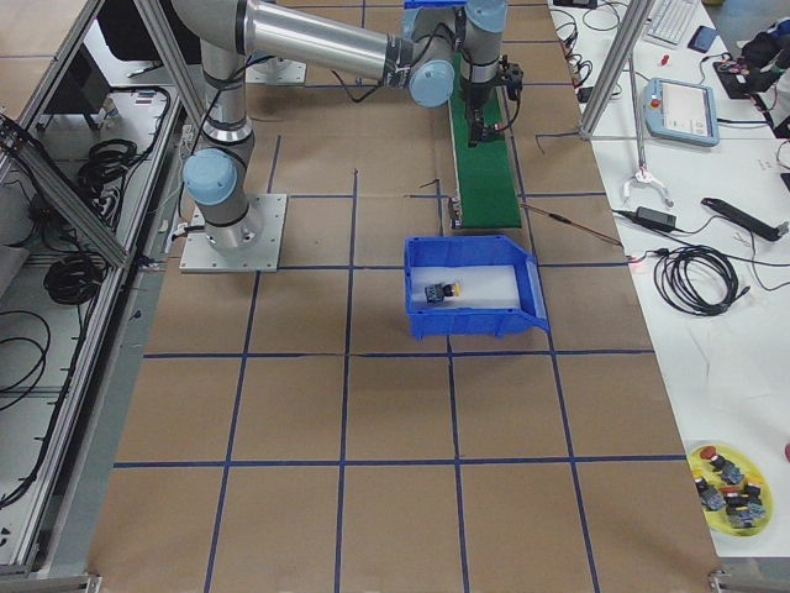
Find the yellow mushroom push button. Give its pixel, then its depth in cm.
(435, 293), 107.9 cm
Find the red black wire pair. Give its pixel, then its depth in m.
(557, 218), 1.249 m
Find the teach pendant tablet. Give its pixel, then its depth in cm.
(673, 110), 152.2 cm
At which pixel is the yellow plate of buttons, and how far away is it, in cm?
(733, 491), 94.8 cm
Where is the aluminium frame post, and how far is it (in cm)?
(633, 24), 109.9 cm
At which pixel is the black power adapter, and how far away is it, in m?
(646, 216), 1.327 m
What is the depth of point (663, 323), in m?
1.176
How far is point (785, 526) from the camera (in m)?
0.943
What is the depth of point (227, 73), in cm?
93.1
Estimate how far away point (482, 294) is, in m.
1.101
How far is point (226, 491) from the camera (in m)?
0.920
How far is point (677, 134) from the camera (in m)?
1.476
